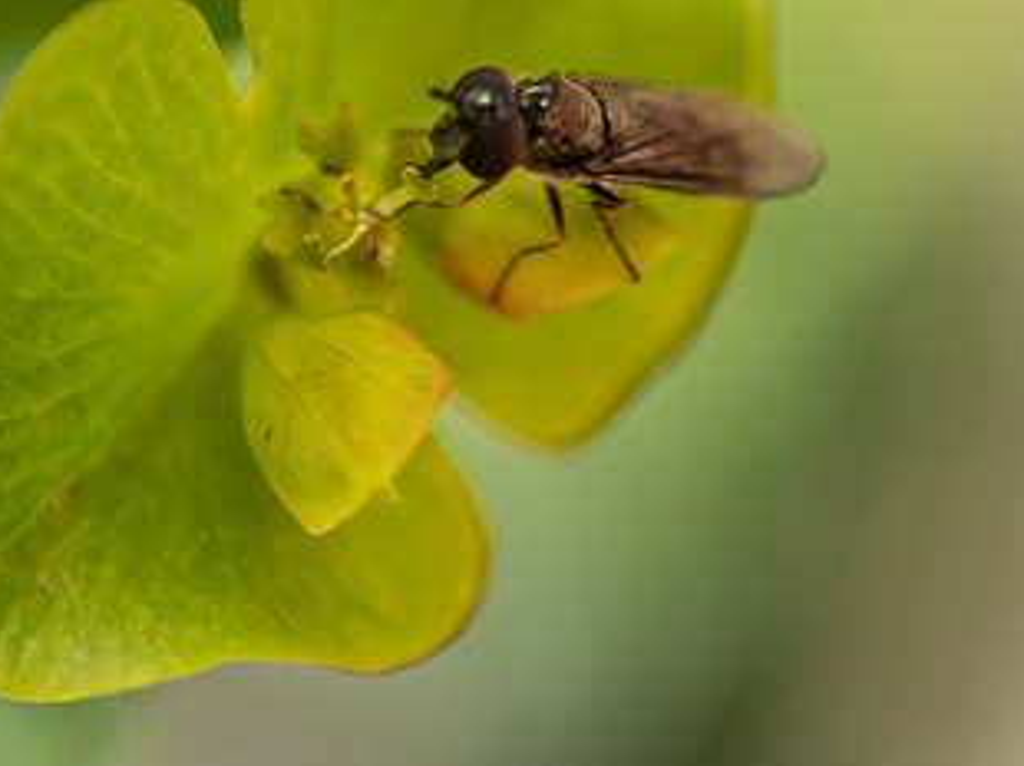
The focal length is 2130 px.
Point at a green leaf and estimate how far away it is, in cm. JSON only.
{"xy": [113, 404], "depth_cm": 4.2}
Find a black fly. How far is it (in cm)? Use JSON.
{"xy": [612, 143], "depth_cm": 4.7}
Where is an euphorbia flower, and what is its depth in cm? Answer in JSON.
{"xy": [302, 345], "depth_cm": 4.2}
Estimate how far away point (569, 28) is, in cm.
4.9
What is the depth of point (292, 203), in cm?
4.4
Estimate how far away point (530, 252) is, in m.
0.046
